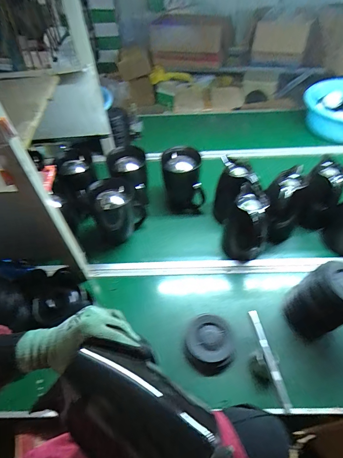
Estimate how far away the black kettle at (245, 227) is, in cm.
74.6
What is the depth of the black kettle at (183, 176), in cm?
89.2
